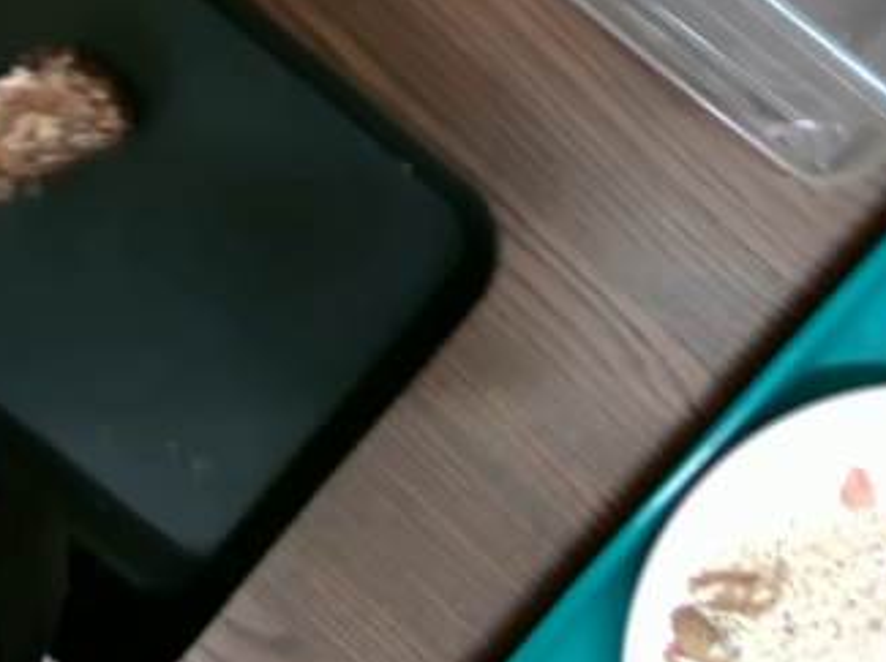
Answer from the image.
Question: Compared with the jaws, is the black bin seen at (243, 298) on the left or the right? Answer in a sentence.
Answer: Relative to my fingers, the black bin seen at (243, 298) is on my left.

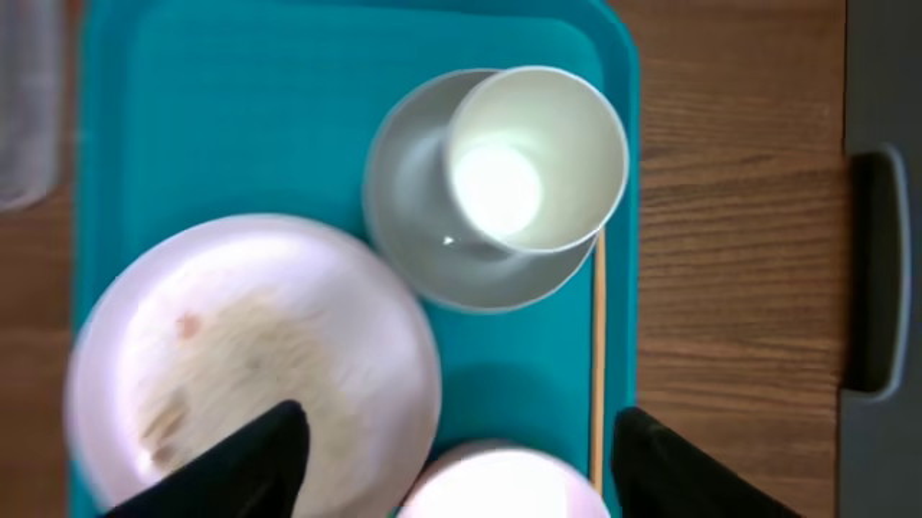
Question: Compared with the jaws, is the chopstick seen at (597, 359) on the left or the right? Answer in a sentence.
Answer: Relative to my fingers, the chopstick seen at (597, 359) is on my right.

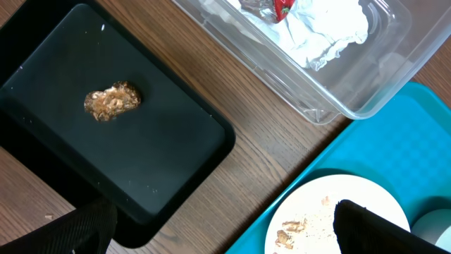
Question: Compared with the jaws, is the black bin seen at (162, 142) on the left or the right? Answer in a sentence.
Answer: Relative to my fingers, the black bin is on my left.

